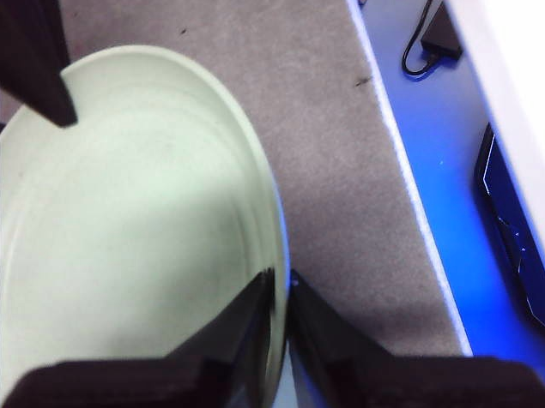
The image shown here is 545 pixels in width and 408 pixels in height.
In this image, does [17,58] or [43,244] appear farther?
[43,244]

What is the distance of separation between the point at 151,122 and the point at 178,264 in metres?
0.066

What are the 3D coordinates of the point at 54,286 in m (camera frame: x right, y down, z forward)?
(-0.111, 0.042, 0.201)

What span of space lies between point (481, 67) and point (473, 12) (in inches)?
1.26

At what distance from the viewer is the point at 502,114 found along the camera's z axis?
0.208 meters

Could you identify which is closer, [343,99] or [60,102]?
[60,102]

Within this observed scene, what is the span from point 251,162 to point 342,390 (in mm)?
101

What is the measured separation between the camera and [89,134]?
7.60 inches

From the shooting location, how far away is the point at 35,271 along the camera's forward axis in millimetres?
204

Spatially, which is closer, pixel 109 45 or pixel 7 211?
pixel 7 211

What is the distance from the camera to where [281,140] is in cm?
26.7

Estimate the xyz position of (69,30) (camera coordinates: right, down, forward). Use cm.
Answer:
(-19.7, -16.9, 38.3)

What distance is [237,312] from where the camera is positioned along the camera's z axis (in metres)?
0.099

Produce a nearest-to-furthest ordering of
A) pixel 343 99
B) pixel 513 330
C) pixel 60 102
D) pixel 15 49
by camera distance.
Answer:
pixel 15 49 < pixel 60 102 < pixel 343 99 < pixel 513 330

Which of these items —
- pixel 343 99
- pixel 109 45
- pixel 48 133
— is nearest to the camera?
pixel 48 133

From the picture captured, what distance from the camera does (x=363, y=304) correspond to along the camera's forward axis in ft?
0.769

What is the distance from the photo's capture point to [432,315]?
0.217 metres

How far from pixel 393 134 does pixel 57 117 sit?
0.180 m

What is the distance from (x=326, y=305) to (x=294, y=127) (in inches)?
7.08

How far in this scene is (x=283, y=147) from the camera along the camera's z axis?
0.266 metres

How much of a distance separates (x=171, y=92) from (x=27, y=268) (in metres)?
0.122

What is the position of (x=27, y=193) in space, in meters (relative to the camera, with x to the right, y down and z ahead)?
(-0.127, -0.006, 0.205)

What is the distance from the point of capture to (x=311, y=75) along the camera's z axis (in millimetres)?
260
